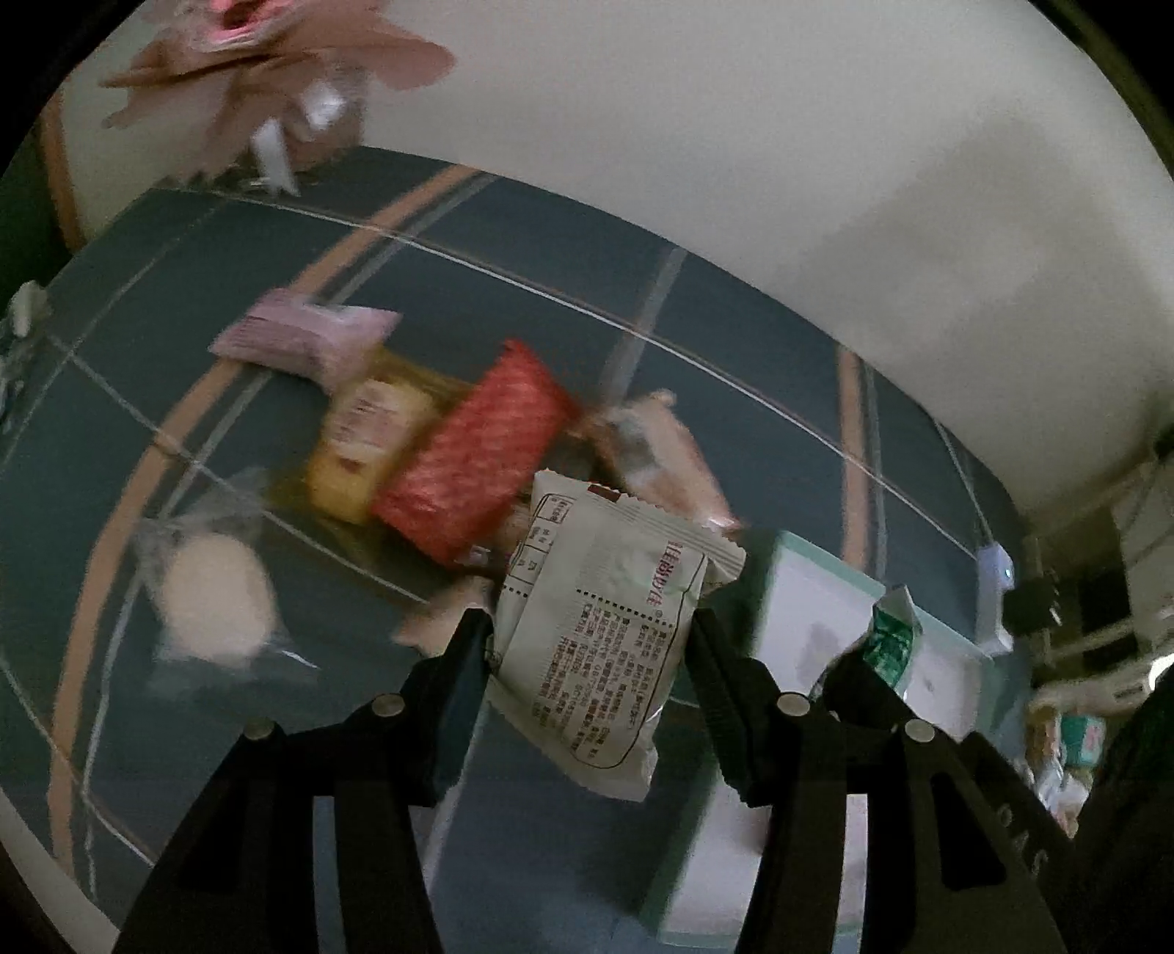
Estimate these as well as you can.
Q1. Okay, so there's the white packet at 596,610. Is the red packet at 458,488 closer to the camera than that, or farther?
A1. farther

Q2. From this view, does the white packet at 596,610 appear wider than 1 inch?
A2. Yep

